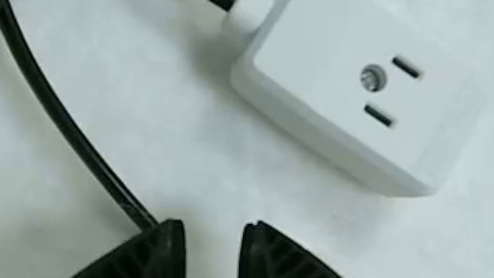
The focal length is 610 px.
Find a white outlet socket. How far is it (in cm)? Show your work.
Location: (354, 99)
Edge pixels: (261, 23), (459, 152)
Apparent size = √((459 − 261)² + (152 − 23)²) = 236 px
Real size ≈ 5.6 cm
Distance = focal length × real size ÷ apparent size = 610 × 5.6 ÷ 236 = 14.5 cm
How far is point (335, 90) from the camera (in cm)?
14.4
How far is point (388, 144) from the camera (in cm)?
14.5
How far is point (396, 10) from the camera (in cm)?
17.5
